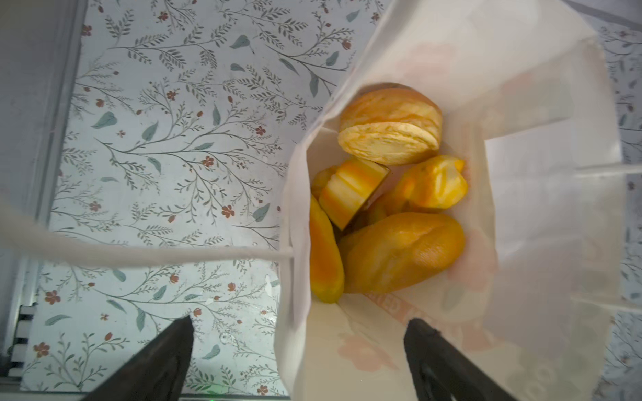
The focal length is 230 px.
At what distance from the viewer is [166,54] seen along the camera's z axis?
1.069 ft

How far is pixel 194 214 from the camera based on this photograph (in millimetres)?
324

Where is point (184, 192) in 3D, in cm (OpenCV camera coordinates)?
(-20.2, -1.0, 32.2)

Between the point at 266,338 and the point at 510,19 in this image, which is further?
the point at 266,338

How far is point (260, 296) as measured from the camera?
0.341m

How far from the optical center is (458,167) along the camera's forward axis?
0.201 m

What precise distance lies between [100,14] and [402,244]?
50.0 cm

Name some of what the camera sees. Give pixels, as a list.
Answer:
- white cord handle (131, 254)

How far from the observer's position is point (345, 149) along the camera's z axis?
0.243m

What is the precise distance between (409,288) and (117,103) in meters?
0.440

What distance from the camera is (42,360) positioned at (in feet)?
0.885

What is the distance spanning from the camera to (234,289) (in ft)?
1.092

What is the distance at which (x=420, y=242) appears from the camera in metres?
0.208

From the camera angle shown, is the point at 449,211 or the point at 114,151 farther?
the point at 114,151

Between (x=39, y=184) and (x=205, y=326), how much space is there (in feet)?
0.974

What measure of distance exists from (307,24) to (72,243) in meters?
0.465

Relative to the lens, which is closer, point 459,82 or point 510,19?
point 510,19

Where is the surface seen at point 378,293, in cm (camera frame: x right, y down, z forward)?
(5.9, 9.3, 25.2)
